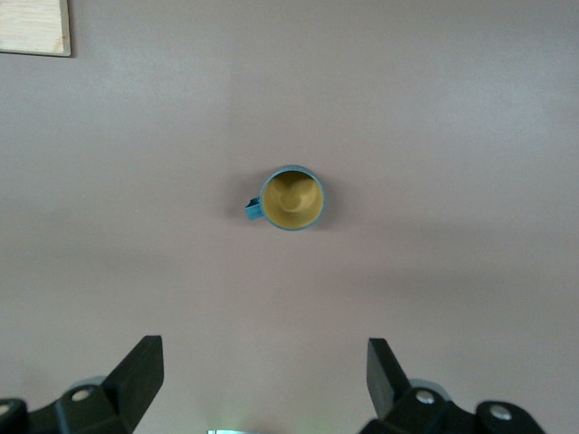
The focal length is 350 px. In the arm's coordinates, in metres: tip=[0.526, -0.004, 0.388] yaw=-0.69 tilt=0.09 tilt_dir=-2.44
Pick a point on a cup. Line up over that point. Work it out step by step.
Cup: at (290, 201)
Where the gripper would land: (286, 205)
Offset right in the picture ~ 0.008 m
Offset up in the picture ~ 0.006 m
Picture right, in the arm's axes = (cos(yaw), sin(yaw)) = (cos(-0.69), sin(-0.69)) = (0.771, -0.637)
Picture up, in the arm's axes = (-sin(yaw), cos(yaw)) = (0.637, 0.771)
Move = offset right * picture right + offset up * picture up = 0.008 * (0.771, -0.637) + 0.006 * (0.637, 0.771) = (0.010, 0.000) m
Target = tip + move = (0.526, -0.004) + (0.010, 0.000) = (0.536, -0.004) m
Length of the move = sqrt(0.010**2 + 0.000**2) = 0.010 m
Lined up before moving (within 0.02 m)? 0.010 < 0.02, so yes
